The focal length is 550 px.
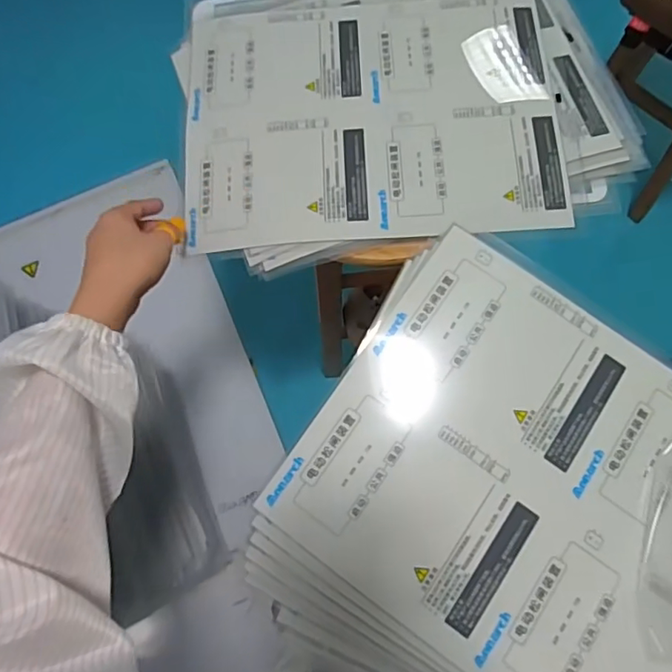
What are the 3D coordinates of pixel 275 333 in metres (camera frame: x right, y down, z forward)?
(-0.115, -0.007, 1.074)

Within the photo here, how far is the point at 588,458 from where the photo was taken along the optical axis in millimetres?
411

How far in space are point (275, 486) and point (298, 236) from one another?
0.222m

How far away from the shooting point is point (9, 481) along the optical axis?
340 millimetres

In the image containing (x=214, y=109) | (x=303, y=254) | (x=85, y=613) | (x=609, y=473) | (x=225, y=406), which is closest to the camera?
(x=85, y=613)

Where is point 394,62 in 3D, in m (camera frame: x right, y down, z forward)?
(0.061, -0.281, 0.545)

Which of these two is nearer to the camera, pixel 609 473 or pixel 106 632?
pixel 106 632

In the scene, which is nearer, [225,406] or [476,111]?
[476,111]

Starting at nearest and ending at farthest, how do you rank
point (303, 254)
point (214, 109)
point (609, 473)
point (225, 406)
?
1. point (609, 473)
2. point (303, 254)
3. point (214, 109)
4. point (225, 406)

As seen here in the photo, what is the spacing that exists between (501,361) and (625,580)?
179mm

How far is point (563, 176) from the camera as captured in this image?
495 mm

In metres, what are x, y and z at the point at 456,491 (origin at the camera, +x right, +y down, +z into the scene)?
(0.091, 0.115, 0.409)

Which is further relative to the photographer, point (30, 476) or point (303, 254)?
point (303, 254)

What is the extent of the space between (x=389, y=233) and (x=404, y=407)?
0.559ft

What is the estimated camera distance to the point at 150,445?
2.926ft

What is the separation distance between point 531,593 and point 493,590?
2.7cm

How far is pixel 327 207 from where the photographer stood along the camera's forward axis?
510 mm

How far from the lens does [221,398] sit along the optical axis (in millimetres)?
1218

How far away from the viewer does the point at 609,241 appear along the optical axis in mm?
1188

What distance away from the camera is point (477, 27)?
54.4 cm

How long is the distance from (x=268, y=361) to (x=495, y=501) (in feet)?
2.443

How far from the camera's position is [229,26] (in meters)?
0.583

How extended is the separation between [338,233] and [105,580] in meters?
0.323
